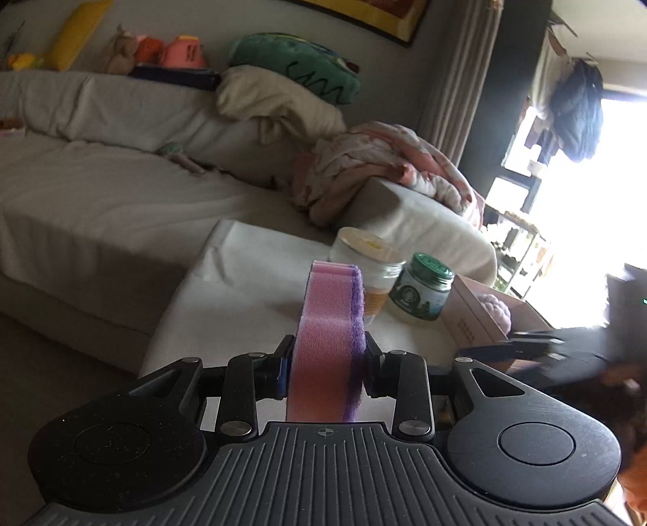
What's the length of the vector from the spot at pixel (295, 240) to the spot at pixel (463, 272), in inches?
13.3 in
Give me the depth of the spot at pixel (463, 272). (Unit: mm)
562 mm
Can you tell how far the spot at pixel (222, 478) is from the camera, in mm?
46 mm
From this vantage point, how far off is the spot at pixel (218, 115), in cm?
89.1 cm
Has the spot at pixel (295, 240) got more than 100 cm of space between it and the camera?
No
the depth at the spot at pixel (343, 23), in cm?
97.3 cm
